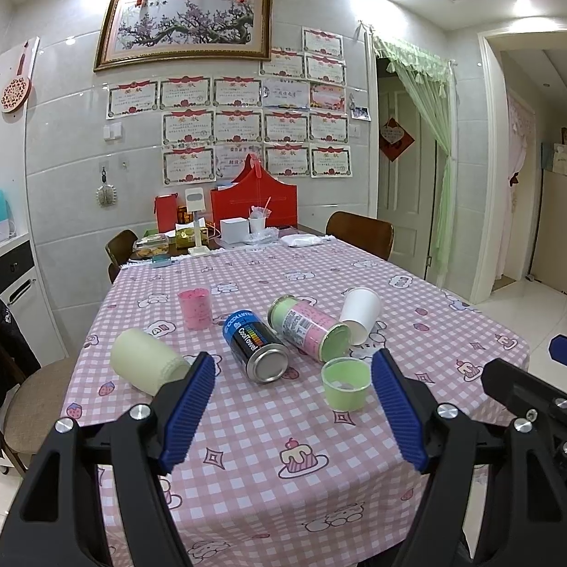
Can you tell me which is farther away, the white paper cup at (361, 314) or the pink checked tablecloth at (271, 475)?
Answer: The white paper cup
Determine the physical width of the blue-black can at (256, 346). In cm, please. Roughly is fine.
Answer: Approx. 7cm
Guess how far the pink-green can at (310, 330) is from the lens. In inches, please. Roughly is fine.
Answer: Approx. 16in
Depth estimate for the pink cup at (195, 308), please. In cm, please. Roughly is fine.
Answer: Approx. 48cm
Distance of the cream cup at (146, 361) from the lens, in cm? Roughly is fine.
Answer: Approx. 31cm
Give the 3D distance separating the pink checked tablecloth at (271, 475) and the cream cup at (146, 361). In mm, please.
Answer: Approx. 203mm
